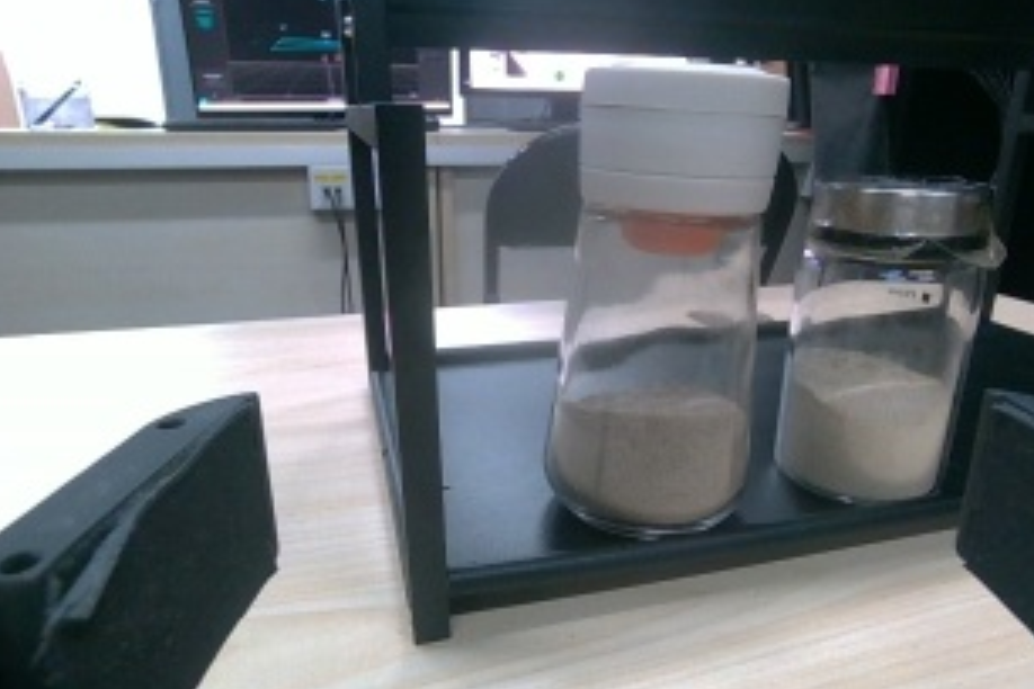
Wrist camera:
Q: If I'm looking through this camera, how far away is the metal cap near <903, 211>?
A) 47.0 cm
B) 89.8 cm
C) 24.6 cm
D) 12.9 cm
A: C) 24.6 cm
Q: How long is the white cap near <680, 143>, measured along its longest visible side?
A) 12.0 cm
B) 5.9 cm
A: B) 5.9 cm
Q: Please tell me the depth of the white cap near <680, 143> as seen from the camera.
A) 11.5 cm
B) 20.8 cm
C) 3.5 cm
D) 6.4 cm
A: B) 20.8 cm
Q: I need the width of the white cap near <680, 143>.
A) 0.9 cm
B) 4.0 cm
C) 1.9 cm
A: B) 4.0 cm
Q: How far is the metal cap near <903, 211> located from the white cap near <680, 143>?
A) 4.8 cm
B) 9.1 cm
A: B) 9.1 cm
